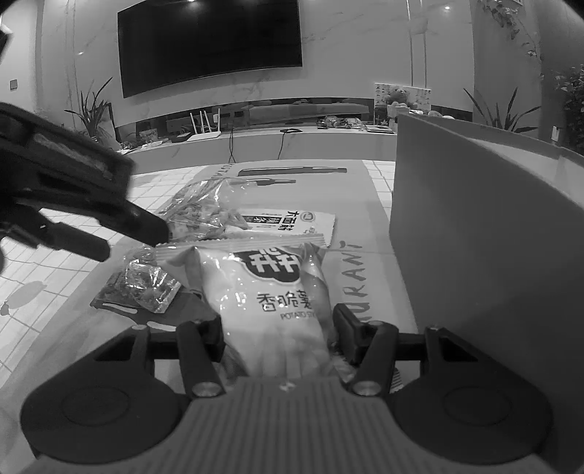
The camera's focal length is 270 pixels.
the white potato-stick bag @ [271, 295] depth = 0.100 meters
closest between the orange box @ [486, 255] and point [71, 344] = the orange box @ [486, 255]
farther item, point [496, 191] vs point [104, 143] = point [104, 143]
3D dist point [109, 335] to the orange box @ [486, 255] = 0.221 meters
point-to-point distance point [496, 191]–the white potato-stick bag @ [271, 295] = 0.088 meters
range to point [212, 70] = 1.337 meters
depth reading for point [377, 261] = 0.213 meters
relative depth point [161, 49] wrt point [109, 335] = 1.084 meters
